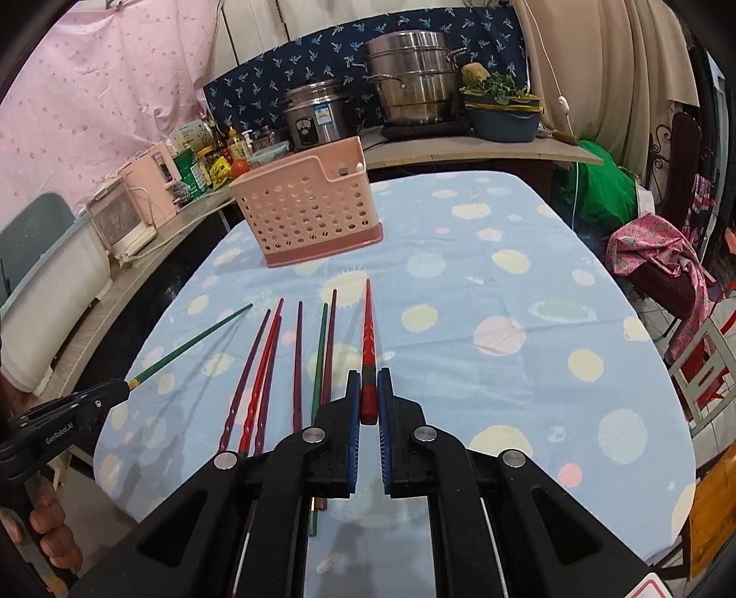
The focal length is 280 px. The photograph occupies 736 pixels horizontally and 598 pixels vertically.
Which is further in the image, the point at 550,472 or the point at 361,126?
the point at 361,126

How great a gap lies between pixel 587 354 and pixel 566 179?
800mm

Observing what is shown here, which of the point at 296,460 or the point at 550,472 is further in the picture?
the point at 550,472

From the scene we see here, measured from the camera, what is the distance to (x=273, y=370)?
27.1cm

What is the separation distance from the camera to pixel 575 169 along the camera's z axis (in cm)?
64.0

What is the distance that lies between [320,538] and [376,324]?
0.201 meters

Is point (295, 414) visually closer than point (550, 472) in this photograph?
No

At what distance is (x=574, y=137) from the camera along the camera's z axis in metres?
0.576

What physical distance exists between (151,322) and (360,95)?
1.159 m

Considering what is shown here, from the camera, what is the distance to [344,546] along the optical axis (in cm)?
14.0

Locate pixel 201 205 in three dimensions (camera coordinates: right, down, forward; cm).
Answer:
(-48.0, -29.6, 67.2)

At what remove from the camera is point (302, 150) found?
2.965 feet

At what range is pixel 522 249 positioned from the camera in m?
0.314

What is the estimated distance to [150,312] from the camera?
2.019 ft

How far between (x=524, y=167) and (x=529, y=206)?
377mm

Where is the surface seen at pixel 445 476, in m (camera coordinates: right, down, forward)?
(0.017, 0.038, 0.055)

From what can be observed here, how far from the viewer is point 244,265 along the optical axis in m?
0.455
